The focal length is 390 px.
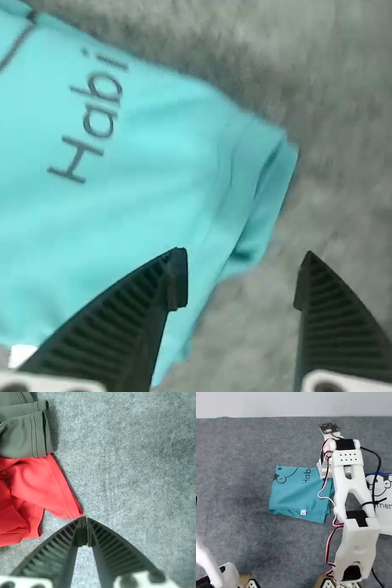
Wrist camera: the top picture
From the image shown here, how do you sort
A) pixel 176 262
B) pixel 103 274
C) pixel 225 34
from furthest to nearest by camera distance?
pixel 103 274
pixel 225 34
pixel 176 262

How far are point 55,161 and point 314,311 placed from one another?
12.6 centimetres

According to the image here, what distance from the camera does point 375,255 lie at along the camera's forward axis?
18.3cm

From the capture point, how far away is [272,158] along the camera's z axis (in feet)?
0.52

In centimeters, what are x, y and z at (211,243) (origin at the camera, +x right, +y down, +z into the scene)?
(0.7, 2.1, 17.1)

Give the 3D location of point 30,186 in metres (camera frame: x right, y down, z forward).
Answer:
(-0.073, -0.004, 0.175)

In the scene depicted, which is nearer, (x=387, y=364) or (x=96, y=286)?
(x=387, y=364)

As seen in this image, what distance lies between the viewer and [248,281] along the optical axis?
19.2cm

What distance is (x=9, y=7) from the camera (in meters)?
0.16

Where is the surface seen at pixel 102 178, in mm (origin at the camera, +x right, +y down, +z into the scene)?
(-41, -8, 173)

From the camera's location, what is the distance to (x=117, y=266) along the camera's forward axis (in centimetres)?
18.3

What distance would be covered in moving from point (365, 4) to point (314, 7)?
0.80 inches

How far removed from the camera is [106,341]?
0.09 metres

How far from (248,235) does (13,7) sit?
0.13 meters

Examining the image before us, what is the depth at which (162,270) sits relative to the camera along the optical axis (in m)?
0.12

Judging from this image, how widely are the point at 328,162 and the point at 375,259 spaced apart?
5.4cm

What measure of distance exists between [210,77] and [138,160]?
4.7 cm

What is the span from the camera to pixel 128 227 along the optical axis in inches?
6.97

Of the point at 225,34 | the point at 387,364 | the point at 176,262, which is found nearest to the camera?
the point at 387,364

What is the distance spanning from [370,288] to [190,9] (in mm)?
153

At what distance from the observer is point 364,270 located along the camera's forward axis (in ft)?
0.61

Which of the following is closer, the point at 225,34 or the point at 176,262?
the point at 176,262

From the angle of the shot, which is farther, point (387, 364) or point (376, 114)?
point (376, 114)
